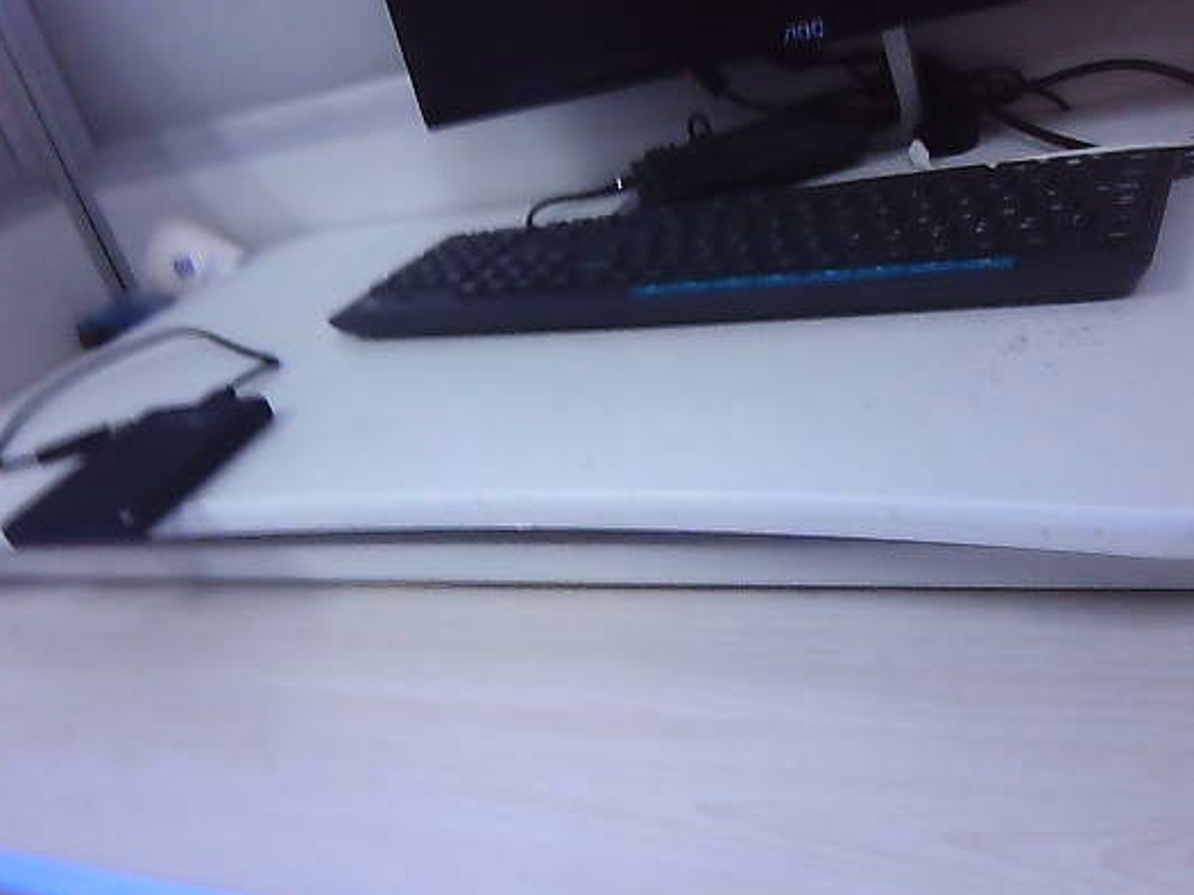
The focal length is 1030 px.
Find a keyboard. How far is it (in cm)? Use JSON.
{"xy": [1056, 229], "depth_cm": 43.2}
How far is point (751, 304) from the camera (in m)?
0.48
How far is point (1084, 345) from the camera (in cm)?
38.7
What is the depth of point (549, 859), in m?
0.33
